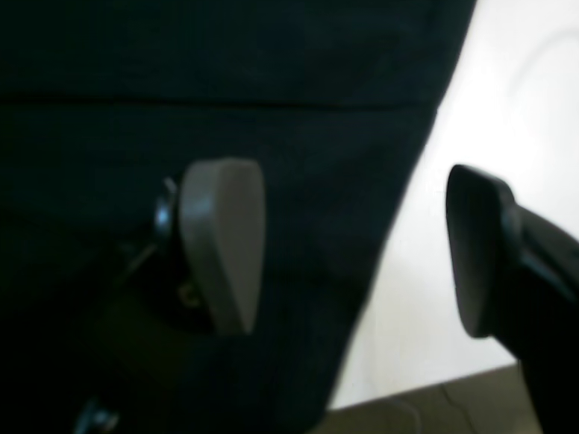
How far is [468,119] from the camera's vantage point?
166 millimetres

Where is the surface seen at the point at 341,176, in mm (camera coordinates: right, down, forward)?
(21, -16, 161)

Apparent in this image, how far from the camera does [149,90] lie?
0.15 metres

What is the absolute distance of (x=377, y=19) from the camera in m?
0.16

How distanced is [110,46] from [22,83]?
0.03 m

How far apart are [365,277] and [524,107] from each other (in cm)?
10.4

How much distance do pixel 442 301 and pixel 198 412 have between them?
10.2cm

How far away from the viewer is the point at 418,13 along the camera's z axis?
164 mm

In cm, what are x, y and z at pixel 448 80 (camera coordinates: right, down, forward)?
(6.7, -5.7, 16.4)

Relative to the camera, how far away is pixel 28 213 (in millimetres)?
150

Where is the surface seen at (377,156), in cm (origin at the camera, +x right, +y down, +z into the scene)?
(3.6, -2.4, 16.2)

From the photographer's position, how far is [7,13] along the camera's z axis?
15.2 centimetres

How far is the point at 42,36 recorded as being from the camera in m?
0.15

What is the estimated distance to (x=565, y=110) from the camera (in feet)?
0.55

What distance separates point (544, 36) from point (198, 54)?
0.487ft

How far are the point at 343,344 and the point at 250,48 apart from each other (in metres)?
0.12

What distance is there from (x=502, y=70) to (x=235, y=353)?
160 mm

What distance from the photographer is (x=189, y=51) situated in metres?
0.16
